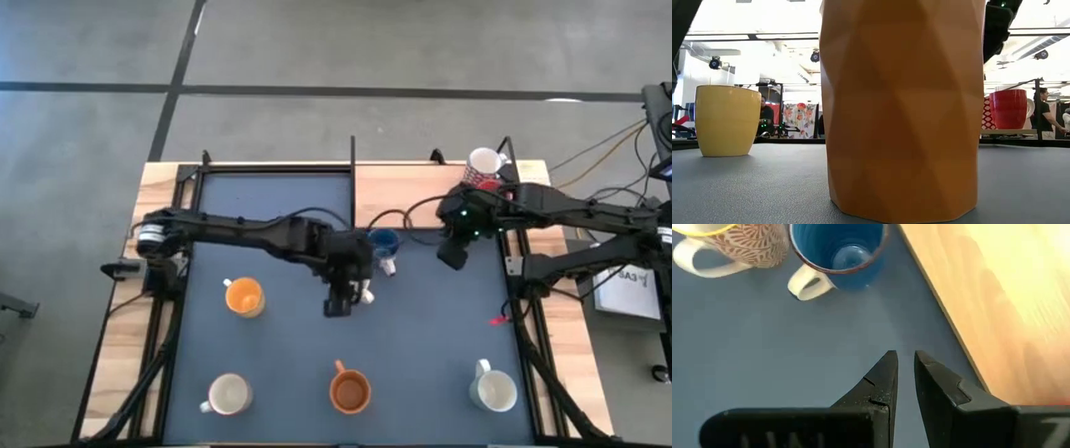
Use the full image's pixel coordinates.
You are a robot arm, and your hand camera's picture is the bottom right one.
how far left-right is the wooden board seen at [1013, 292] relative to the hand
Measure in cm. Right by 12.9 cm
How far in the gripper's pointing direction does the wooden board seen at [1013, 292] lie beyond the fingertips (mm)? About 152 mm
